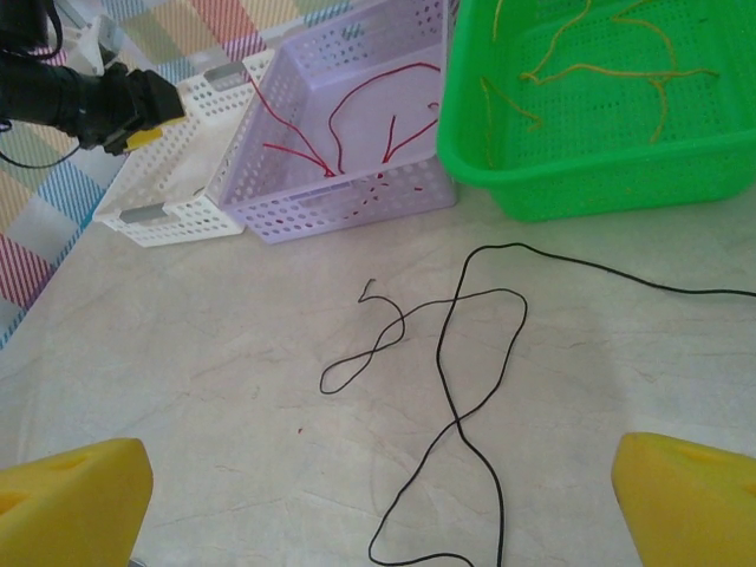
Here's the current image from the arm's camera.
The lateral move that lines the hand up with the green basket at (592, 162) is 14.4 centimeters to the right.
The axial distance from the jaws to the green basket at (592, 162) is 24.6 centimeters.
